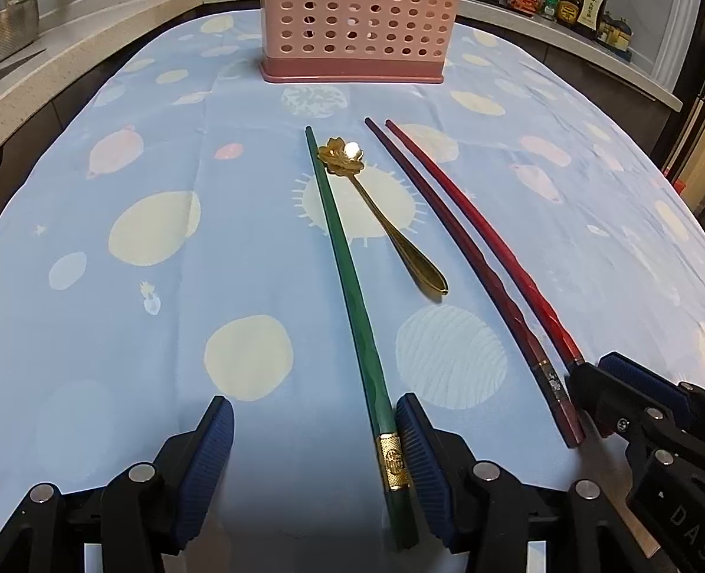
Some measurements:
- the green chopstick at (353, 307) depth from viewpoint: 149 mm.
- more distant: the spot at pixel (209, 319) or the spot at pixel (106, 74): The spot at pixel (106, 74).
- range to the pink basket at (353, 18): 256 mm.
